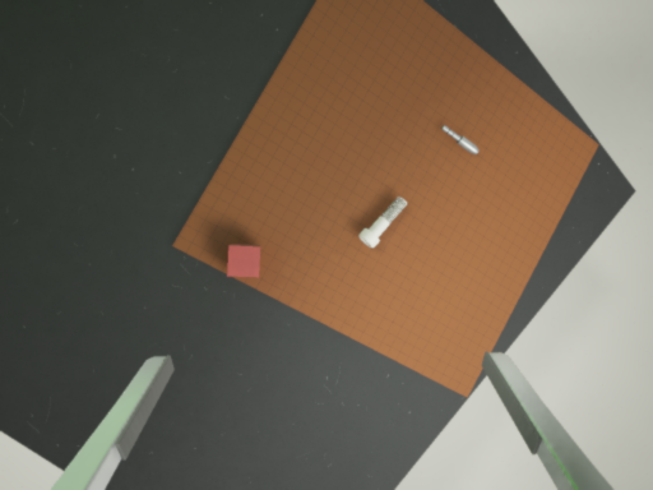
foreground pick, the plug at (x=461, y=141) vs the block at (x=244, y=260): The block.
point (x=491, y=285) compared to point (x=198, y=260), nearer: Point (x=198, y=260).
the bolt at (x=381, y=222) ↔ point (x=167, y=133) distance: 27 cm.
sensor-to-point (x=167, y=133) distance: 37 cm.
